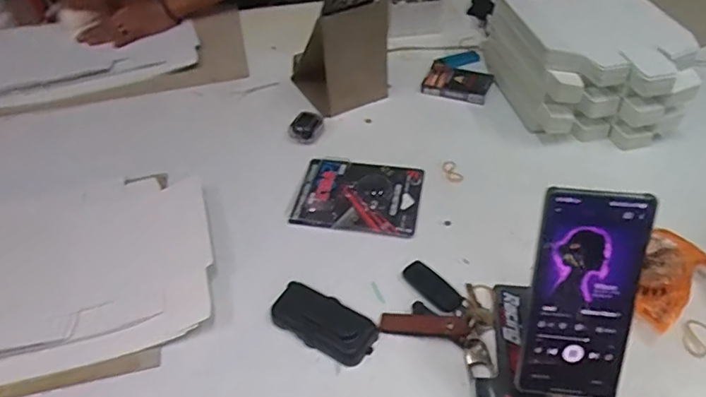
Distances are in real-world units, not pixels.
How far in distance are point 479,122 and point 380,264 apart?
1.037 ft

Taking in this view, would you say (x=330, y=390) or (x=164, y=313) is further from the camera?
(x=164, y=313)

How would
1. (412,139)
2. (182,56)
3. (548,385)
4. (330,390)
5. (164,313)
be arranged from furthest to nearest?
1. (182,56)
2. (412,139)
3. (164,313)
4. (330,390)
5. (548,385)

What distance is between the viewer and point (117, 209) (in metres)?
0.691

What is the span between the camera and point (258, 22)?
0.959 m

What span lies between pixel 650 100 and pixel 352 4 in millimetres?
389

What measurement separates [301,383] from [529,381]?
204 millimetres

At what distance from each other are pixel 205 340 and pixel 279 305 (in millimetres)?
80

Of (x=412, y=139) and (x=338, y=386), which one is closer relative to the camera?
(x=338, y=386)

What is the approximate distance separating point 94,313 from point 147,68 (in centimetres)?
49.3

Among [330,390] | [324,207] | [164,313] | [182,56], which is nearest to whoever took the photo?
[330,390]

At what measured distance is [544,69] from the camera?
65.7cm

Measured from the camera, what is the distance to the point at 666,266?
0.521m

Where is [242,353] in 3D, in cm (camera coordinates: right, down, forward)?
(-10.7, 15.0, 50.7)

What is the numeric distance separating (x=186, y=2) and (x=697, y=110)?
2.912ft

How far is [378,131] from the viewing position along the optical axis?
2.524 ft

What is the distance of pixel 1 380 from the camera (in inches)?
20.30

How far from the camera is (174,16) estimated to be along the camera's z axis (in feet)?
3.133

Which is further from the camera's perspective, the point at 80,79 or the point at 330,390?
the point at 80,79

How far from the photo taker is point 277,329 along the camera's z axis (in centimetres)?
52.7

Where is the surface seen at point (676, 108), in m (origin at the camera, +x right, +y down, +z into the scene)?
(0.410, -0.114, 0.665)

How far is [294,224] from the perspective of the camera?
62.8 centimetres

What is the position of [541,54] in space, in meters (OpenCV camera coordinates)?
(0.237, -0.180, 0.657)
